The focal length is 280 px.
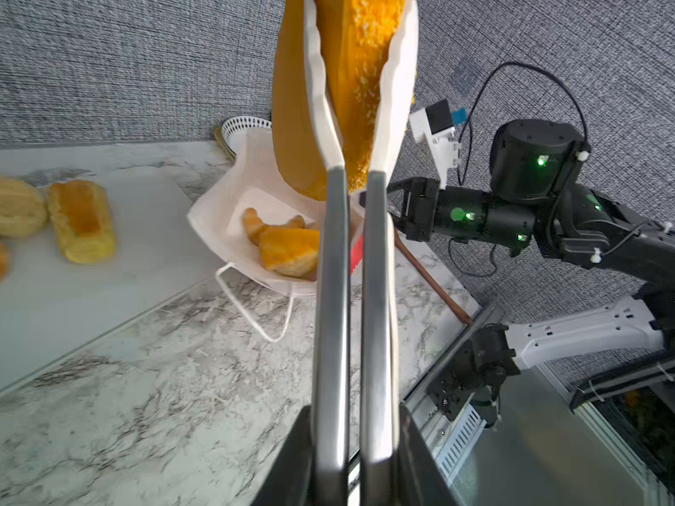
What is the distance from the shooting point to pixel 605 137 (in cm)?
56.2

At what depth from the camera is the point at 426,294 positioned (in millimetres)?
711

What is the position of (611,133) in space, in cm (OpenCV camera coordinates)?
(55.8, -22.8, 55.6)

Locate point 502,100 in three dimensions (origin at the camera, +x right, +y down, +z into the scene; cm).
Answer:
(39.6, -34.1, 66.6)

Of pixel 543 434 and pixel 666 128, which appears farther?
pixel 543 434

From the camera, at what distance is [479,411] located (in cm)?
56.4

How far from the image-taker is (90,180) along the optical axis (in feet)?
1.52

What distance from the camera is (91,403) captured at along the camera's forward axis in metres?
0.35

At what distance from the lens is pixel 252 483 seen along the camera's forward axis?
1.194 ft

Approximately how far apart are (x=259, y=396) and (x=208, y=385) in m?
0.07

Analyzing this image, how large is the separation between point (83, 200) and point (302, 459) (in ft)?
1.77

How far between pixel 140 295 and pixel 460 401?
0.59 metres

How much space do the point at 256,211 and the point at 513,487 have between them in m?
0.66

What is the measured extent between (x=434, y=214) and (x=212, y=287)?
377 millimetres

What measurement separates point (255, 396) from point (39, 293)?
1.022 ft

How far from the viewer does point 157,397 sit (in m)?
0.38

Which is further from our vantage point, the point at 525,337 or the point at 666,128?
the point at 666,128

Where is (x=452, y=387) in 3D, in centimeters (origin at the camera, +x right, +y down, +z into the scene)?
(23.4, 25.5, 56.0)

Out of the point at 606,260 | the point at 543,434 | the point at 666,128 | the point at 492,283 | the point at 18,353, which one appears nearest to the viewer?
the point at 606,260

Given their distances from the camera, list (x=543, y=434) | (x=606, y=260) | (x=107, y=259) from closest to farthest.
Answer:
(x=606, y=260) < (x=107, y=259) < (x=543, y=434)

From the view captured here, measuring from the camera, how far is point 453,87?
0.73 metres

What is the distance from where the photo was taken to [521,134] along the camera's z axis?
0.832 feet

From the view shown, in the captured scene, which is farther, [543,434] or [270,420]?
[543,434]
